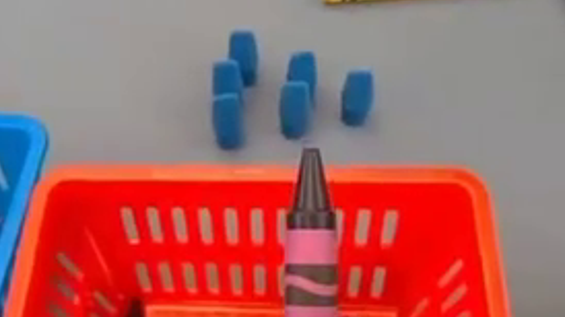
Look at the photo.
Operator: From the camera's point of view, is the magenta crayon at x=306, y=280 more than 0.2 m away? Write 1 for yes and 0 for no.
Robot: 0
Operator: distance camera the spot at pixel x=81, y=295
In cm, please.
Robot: 17.6 cm.
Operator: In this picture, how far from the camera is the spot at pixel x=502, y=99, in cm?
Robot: 25.5 cm.
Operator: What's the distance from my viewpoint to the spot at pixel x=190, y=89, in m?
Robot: 0.257 m.
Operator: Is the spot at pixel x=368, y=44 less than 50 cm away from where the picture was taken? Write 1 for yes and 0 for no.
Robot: 1
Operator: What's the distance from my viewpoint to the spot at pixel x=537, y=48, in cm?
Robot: 26.9 cm.
